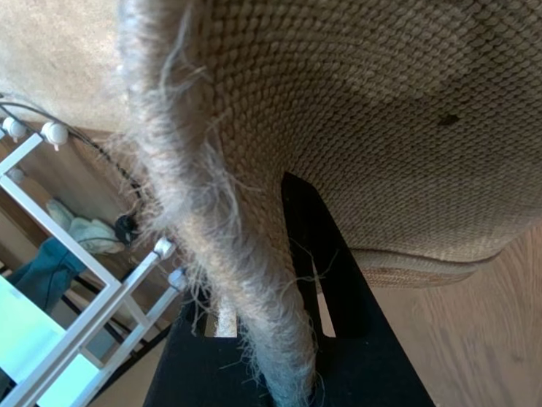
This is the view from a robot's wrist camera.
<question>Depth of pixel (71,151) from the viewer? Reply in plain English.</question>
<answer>Relative to the camera, pixel (71,151) sits at a depth of 0.973 metres.</answer>
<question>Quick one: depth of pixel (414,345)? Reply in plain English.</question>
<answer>Pixel (414,345) appears at a camera distance of 0.713 metres.</answer>
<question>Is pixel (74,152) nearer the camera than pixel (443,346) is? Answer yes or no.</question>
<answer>No.</answer>
